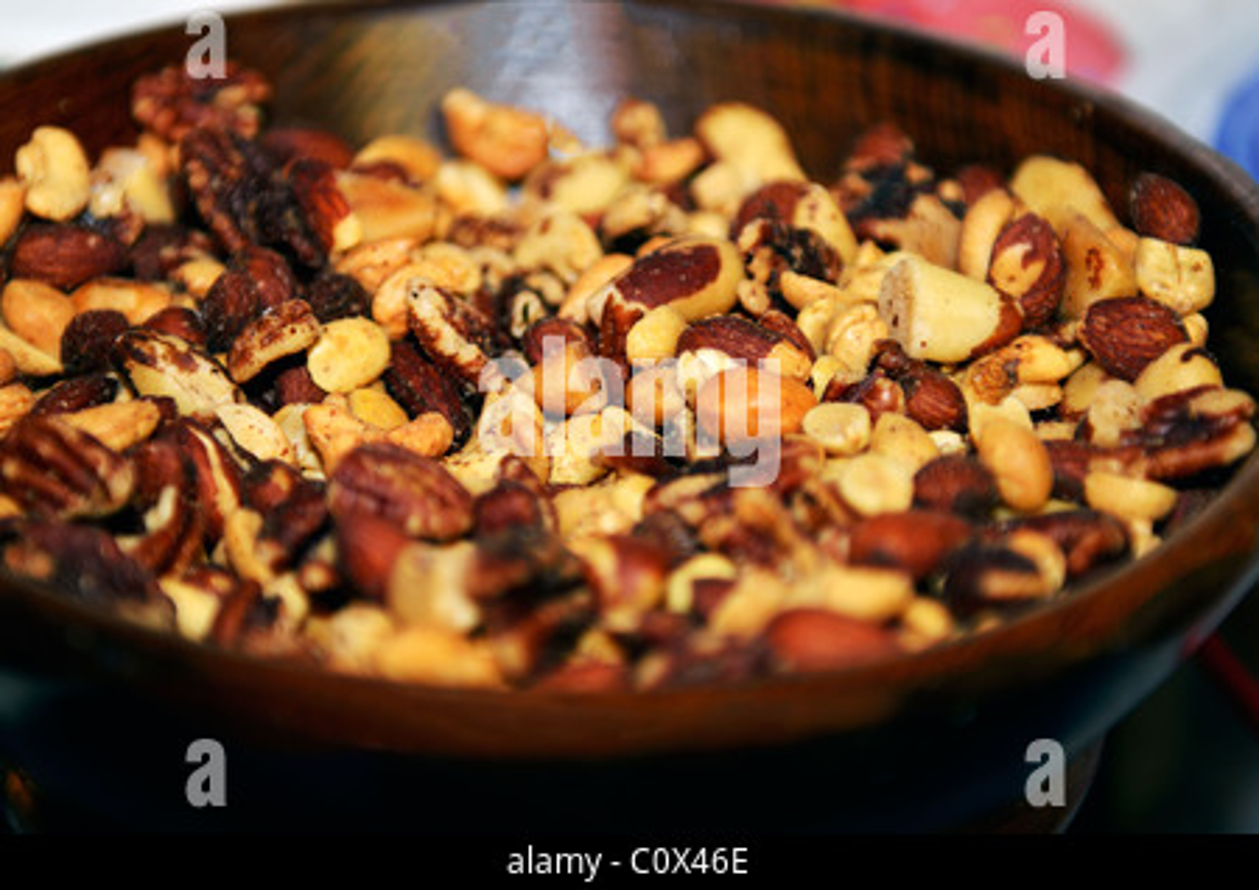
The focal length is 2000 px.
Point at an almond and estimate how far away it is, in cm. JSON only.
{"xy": [745, 345], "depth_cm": 35.1}
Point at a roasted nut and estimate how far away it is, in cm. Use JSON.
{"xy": [944, 312], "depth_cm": 35.5}
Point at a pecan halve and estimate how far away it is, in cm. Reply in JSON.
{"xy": [401, 491], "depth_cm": 30.9}
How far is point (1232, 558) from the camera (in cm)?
28.4
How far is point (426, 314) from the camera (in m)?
0.36
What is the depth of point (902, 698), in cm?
26.0
